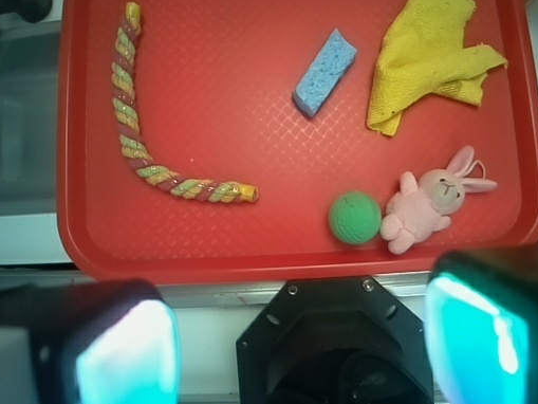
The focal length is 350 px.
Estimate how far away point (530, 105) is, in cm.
28.5
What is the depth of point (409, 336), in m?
0.264
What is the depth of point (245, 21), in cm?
30.1
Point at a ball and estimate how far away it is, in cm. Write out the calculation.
Location: (354, 216)
Edges: (355, 190), (355, 244)
Span in the image = 244 − 190 = 54 px
Real span ≈ 4.0 cm
Distance = focal length × real span / span in the image = 350 × 4.0 / 54 = 25.9 cm
